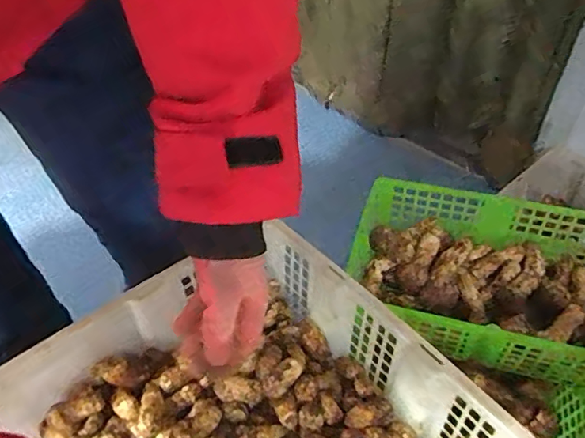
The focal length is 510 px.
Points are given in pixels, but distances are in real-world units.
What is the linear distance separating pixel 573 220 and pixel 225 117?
1.773ft

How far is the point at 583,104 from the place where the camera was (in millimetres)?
1076

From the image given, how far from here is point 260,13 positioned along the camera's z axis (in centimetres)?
34.9

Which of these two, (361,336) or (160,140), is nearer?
(160,140)

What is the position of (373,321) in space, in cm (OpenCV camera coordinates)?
(7.8, 9.9, 49.2)

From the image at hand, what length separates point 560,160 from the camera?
115.0 centimetres

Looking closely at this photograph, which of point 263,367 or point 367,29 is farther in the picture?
point 367,29

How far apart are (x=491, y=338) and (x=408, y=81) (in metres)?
0.911

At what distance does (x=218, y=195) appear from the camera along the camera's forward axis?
1.138ft

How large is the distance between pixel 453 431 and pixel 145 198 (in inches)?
15.33

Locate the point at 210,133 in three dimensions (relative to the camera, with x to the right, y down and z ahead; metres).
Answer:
(-0.054, -0.057, 0.339)

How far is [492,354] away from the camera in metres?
0.597

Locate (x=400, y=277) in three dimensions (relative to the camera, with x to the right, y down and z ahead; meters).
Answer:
(0.143, 0.076, 0.670)

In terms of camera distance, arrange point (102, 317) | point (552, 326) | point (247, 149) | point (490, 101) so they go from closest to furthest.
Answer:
point (247, 149) < point (102, 317) < point (552, 326) < point (490, 101)

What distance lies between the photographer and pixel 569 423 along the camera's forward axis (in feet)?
2.015

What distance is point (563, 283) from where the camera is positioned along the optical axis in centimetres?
63.6

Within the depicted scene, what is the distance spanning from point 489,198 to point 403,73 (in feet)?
2.325

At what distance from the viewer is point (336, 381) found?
20.95 inches

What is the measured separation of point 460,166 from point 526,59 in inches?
13.89

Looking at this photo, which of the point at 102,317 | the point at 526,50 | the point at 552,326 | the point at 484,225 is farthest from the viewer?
the point at 526,50

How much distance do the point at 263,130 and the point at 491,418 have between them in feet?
0.952

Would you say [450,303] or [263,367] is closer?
[263,367]

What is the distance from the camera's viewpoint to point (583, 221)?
0.675m
